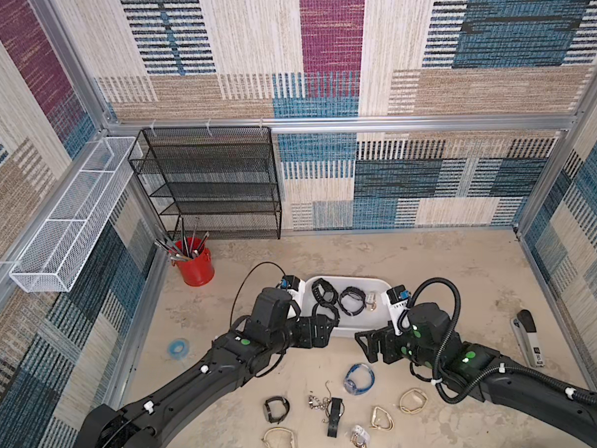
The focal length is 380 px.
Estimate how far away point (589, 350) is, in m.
0.969
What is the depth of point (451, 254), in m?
1.187
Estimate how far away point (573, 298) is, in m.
1.028
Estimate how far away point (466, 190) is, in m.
1.165
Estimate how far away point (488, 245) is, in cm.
120.9
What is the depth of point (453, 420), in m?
0.862
